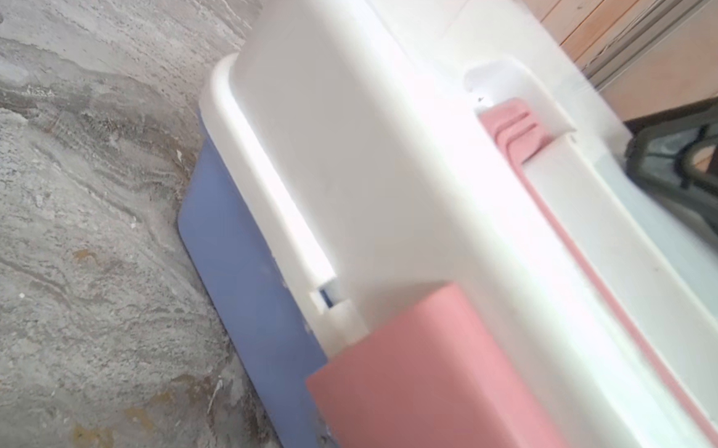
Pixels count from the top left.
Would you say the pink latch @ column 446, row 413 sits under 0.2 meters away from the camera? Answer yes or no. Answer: Yes.
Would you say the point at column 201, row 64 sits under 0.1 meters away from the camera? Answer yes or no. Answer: No.
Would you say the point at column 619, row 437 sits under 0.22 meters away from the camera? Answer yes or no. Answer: Yes.
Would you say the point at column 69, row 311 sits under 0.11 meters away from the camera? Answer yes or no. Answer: No.
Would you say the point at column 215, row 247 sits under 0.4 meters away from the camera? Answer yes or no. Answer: Yes.
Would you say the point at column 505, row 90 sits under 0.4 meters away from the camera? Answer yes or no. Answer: Yes.
